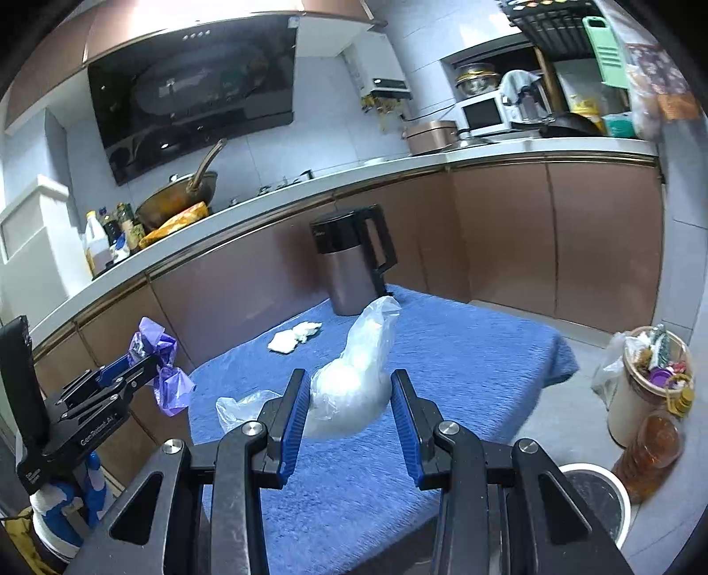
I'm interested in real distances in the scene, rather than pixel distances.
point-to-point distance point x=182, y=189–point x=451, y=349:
84.4 cm.
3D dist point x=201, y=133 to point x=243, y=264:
80.3 cm.
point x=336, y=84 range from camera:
120.7 cm.
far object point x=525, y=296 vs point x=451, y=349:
Point x=525, y=296.
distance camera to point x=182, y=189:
66.8 cm.
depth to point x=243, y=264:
66.7 cm.
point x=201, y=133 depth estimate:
90.1 cm.
